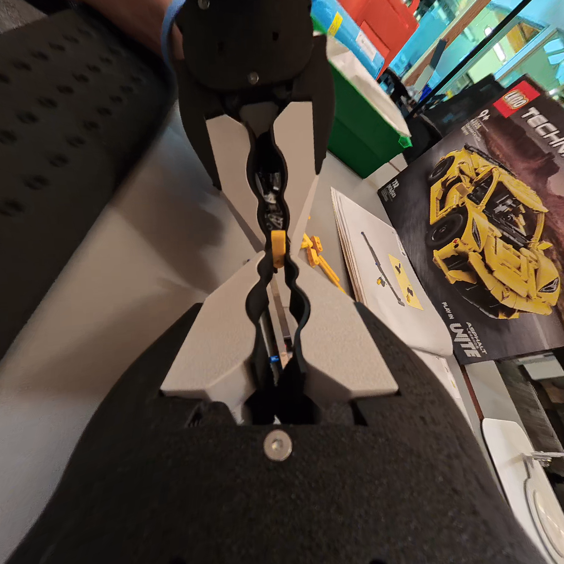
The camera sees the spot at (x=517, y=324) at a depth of 332 mm.
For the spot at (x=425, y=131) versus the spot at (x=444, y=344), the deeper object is the spot at (x=425, y=131).
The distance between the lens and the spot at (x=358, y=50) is 913 mm.
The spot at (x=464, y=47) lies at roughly 4127 mm from the camera.
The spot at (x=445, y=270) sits 409 mm from the camera.
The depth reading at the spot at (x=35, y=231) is 121 mm.
